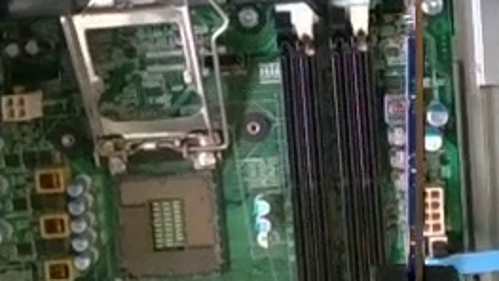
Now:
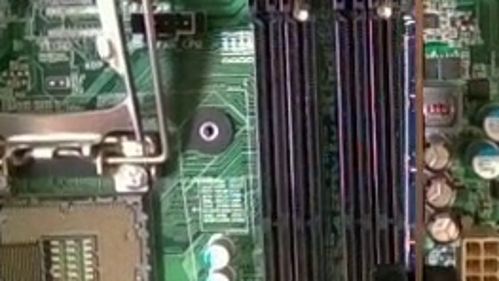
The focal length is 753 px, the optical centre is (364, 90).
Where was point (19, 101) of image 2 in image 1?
[130, 113]
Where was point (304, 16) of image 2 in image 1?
[311, 52]
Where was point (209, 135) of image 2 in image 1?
[253, 130]
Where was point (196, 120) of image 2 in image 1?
[244, 121]
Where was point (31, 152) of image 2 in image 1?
[141, 145]
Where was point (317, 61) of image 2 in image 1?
[321, 80]
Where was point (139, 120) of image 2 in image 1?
[210, 122]
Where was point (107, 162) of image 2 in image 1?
[189, 150]
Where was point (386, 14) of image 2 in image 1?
[363, 49]
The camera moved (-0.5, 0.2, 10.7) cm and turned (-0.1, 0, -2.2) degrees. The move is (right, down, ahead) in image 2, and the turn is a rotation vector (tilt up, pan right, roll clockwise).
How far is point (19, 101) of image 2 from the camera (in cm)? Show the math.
In image 1: (130, 113)
Lens distortion: small
Corrected for the turn = (130, 113) rotated by (0.1, 0, 2.2) degrees = (129, 103)
Disparity in x = 129 − 19 = 110 px
Pixels from centre = 129 − 364 = -235 px
Depth = (focal length × move right − pixels from centre × move ahead) / disparity = (753 × (-0.5) − (-235) × 10.7) / 110 = (-376.5 − (-2514.5)) / 110 = 2138 / 110 = 19.4 cm
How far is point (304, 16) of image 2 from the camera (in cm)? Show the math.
In image 1: (311, 52)
Lens distortion: small
Corrected for the turn = (311, 52) rotated by (0.1, 0, 2.2) degrees = (313, 49)
Disparity in y = 49 − 16 = 33 px
Pixels from centre = 49 − 90 = -41 px
Depth = (focal length × move down − pixels from centre × move ahead) / disparity = (753 × 0.2 − (-41) × 10.7) / 33 = (150.6 − (-438.7)) / 33 = 589.3 / 33 = 17.9 cm
